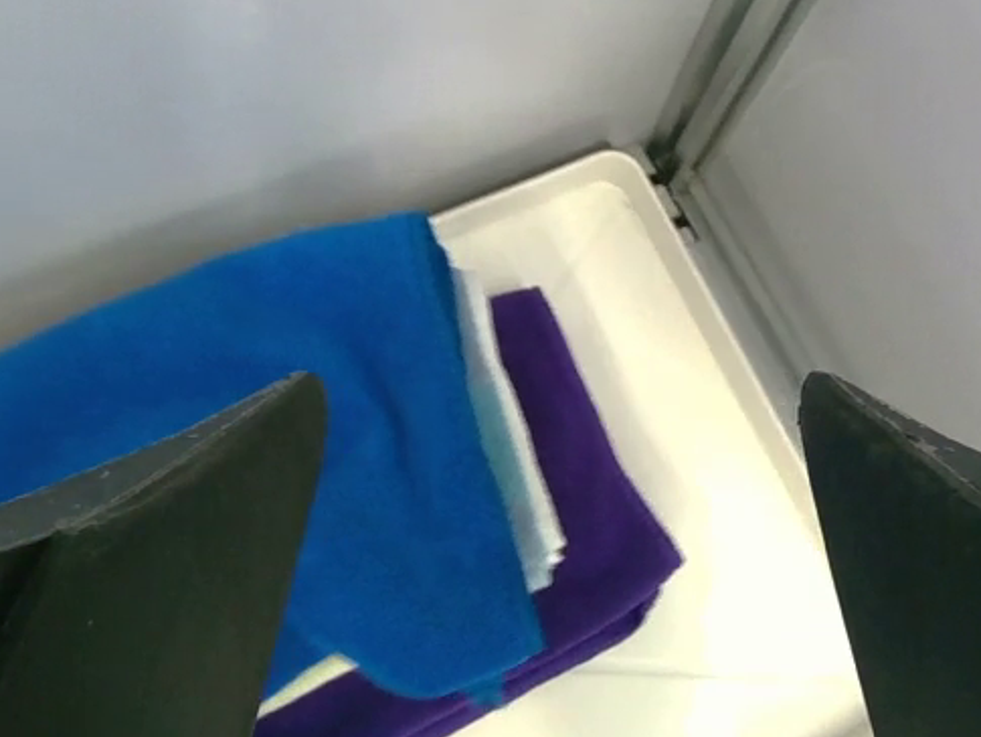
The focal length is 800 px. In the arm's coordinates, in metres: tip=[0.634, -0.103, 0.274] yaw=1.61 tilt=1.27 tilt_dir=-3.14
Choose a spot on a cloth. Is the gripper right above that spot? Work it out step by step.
Cloth: pixel (508, 446)
Going straight down, the gripper lands at: (517, 492)
Gap right in the image ≈ -0.003 m
Gap up in the image ≈ 0.016 m
Image right, in the arm's axes = (cos(yaw), sin(yaw)) = (cos(1.61), sin(1.61)) = (-0.039, 0.999)
Image up, in the arm's axes = (-sin(yaw), cos(yaw)) = (-0.999, -0.039)
Move = gap right × image right + gap up × image up = -0.003 × (-0.039, 0.999) + 0.016 × (-0.999, -0.039) = (-0.016, -0.004) m
New position = tip + move = (0.634, -0.103) + (-0.016, -0.004) = (0.618, -0.107) m
Length of the move = √((-0.016)² + (-0.004)²) = 0.016 m
Lined up (within 0.02 m)? 0.016 < 0.02, so yes
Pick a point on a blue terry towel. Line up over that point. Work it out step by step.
Blue terry towel: pixel (409, 584)
Going straight down, the gripper lands at: (517, 492)
Gap right in the image ≈ -0.033 m
Gap up in the image ≈ -0.031 m
Image right, in the arm's axes = (cos(yaw), sin(yaw)) = (cos(1.61), sin(1.61)) = (-0.039, 0.999)
Image up, in the arm's axes = (-sin(yaw), cos(yaw)) = (-0.999, -0.039)
Move = gap right × image right + gap up × image up = -0.033 × (-0.039, 0.999) + (-0.031) × (-0.999, -0.039) = (0.032, -0.032) m
New position = tip + move = (0.634, -0.103) + (0.032, -0.032) = (0.666, -0.135) m
Length of the move = √(0.032² + (-0.032)²) = 0.045 m
Lined up before moving (within 0.02 m)? 0.045 ≥ 0.02, so no
